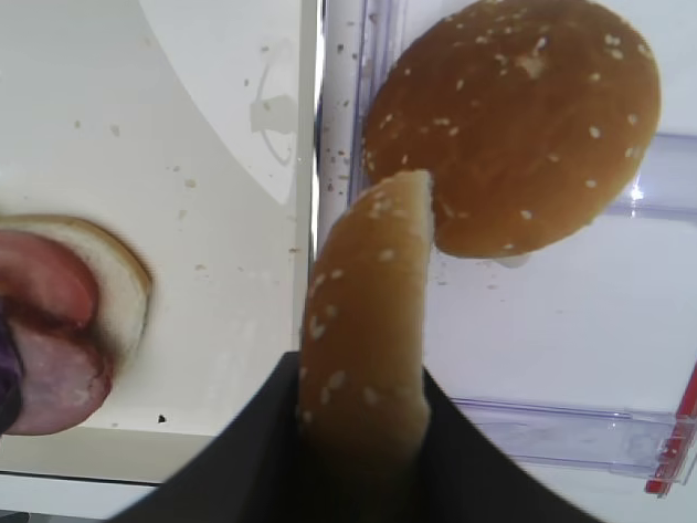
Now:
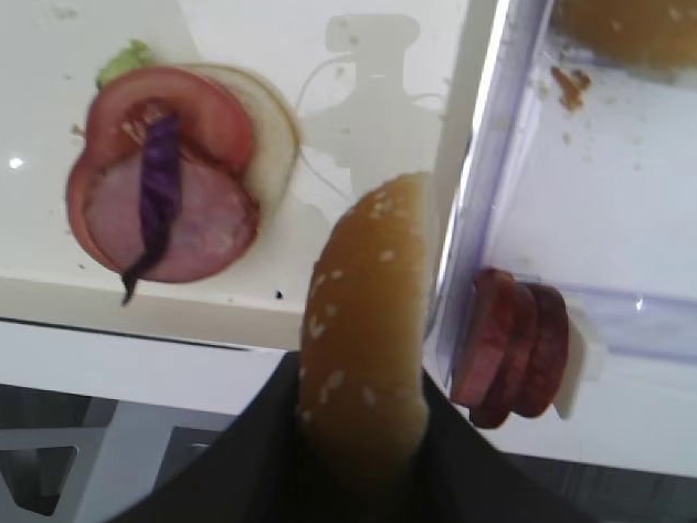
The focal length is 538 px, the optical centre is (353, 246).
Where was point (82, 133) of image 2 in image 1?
out of view
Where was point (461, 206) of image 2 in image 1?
hidden
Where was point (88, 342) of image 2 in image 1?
out of view
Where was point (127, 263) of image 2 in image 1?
out of view
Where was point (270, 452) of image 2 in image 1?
on the gripper
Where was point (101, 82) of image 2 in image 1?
out of view
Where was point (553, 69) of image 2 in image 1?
hidden
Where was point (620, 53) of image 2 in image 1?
hidden
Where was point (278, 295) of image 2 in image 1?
[161, 419]
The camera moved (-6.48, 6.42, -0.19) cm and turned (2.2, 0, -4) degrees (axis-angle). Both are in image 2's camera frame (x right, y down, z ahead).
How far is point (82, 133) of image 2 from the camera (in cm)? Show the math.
Same point in image 1: out of view, so can't triangulate
Estimated depth ~ 24.5 cm
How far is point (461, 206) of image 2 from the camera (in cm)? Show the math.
Same point in image 1: hidden, so can't triangulate
Estimated depth ~ 25.0 cm
